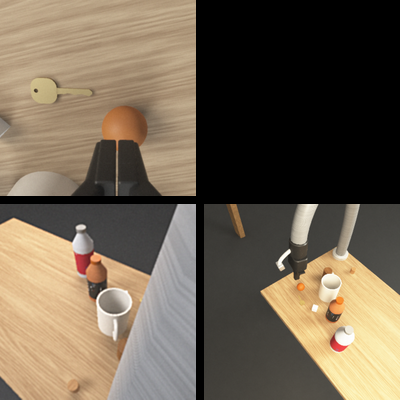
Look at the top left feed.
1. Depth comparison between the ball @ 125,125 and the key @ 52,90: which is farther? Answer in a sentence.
Measured from the camera, the farther of the ball @ 125,125 and the key @ 52,90 is the key.
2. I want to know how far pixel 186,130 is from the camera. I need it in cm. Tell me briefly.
The distance from the camera to pixel 186,130 is 21.0 cm.
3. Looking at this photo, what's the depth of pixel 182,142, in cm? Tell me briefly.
The depth of pixel 182,142 is 21.5 cm.
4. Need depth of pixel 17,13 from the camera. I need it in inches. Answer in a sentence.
In this image, the depth of pixel 17,13 is roughly 7.8 in.
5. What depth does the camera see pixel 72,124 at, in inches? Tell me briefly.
Pixel 72,124 lies at roughly 8.9 in from the camera.
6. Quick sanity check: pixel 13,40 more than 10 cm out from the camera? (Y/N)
Y
